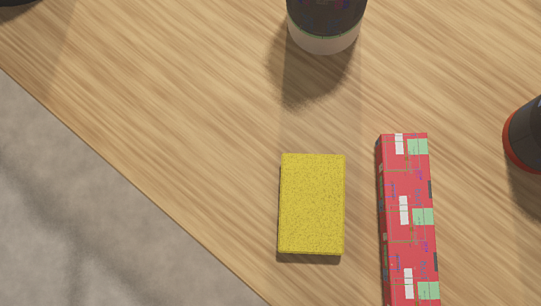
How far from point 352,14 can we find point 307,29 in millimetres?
45

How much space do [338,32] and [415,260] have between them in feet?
0.70

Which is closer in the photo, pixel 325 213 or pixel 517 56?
pixel 325 213

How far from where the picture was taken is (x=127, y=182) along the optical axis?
144.7 centimetres

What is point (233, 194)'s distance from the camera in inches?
19.08

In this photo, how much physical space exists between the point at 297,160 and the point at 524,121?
0.20 m

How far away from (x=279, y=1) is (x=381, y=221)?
9.83 inches

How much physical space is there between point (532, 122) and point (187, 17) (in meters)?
0.35

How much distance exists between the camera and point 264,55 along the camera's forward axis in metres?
0.51

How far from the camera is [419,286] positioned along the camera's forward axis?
1.383ft

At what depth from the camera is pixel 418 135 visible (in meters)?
0.45

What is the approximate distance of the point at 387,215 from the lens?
43.4cm

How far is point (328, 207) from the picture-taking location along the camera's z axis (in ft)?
1.47

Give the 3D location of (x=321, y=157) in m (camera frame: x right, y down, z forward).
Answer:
(0.047, 0.004, 0.457)

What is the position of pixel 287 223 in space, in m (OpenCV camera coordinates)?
(0.015, 0.064, 0.448)

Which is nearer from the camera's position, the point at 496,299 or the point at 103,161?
the point at 496,299

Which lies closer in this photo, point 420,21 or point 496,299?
point 496,299

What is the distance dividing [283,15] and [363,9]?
0.10 meters

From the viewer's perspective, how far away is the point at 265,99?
0.50 meters

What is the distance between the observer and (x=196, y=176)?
0.49m

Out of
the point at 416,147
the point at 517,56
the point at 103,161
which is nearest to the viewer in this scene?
the point at 416,147

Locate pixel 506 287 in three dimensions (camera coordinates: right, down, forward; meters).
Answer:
(0.217, 0.123, 0.452)

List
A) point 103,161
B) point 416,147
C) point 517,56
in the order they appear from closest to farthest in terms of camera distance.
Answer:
point 416,147 → point 517,56 → point 103,161
